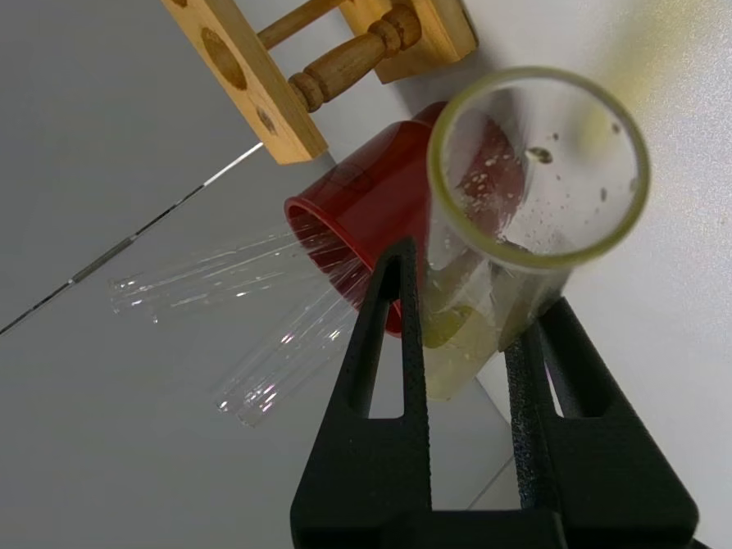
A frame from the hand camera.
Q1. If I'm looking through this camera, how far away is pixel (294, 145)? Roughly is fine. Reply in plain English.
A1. Pixel (294, 145) sits 19 cm from the camera.

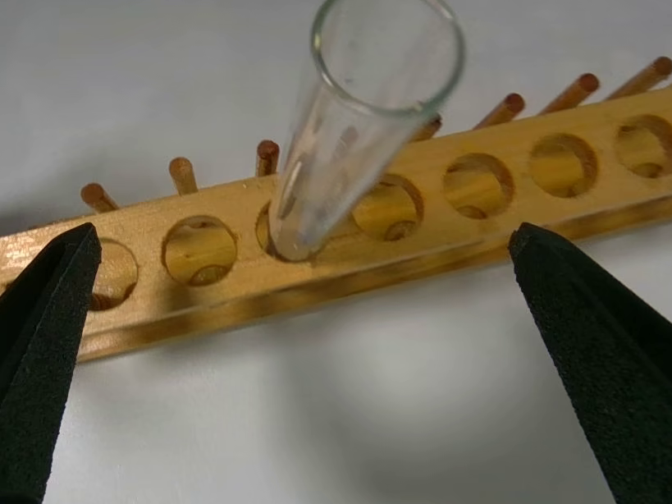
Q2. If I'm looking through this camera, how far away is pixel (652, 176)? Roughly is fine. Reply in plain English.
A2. Pixel (652, 176) sits 19 cm from the camera.

